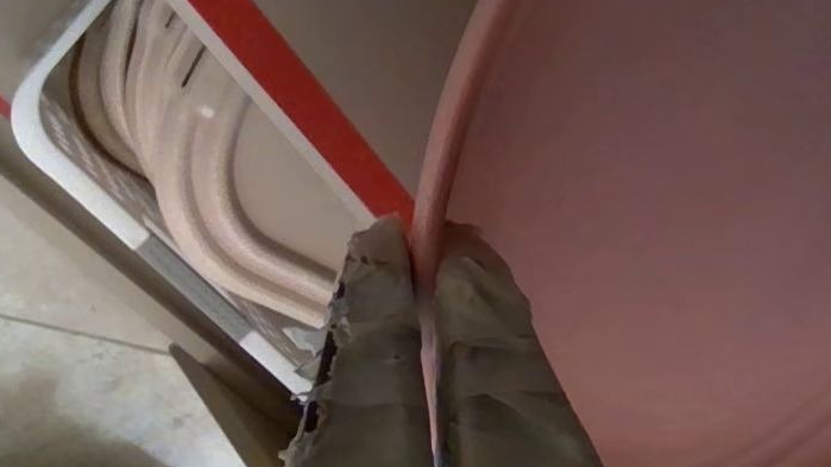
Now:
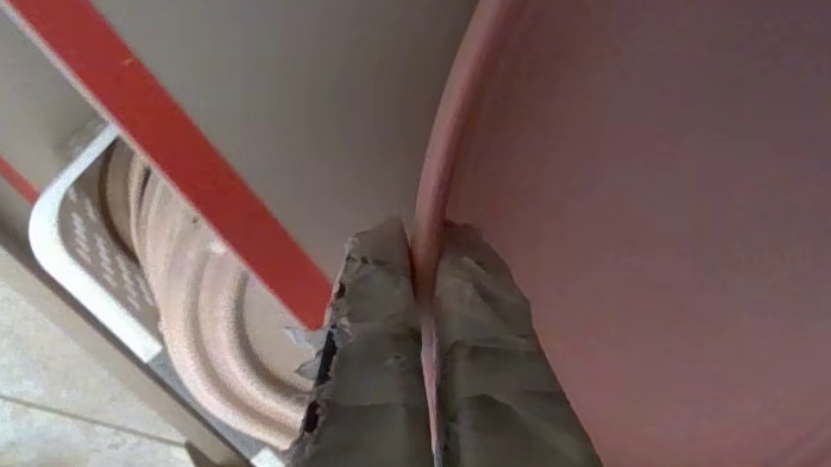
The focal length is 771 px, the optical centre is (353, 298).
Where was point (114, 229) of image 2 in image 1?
[88, 129]
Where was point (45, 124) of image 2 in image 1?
[6, 28]
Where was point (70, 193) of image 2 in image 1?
[44, 89]
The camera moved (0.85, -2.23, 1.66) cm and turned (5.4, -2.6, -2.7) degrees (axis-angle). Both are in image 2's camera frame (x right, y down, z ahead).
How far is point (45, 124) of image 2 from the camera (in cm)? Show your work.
Same point in image 1: (6, 28)
Lens distortion: small
With the camera's turn undone = (6, 28) rotated by (-5.4, 2.6, 2.7) degrees = (67, 97)
Disparity in y = 97 − 124 = -27 px
Pixels from centre = 97 − 298 = -201 px
Depth = (focal length × move down − pixels from centre × move ahead) / disparity = (771 × (-2.23) − (-201) × 1.66) / (-27) = (-1719.33 − (-333.66)) / (-27) = -1385.67 / (-27) = 51.3 cm
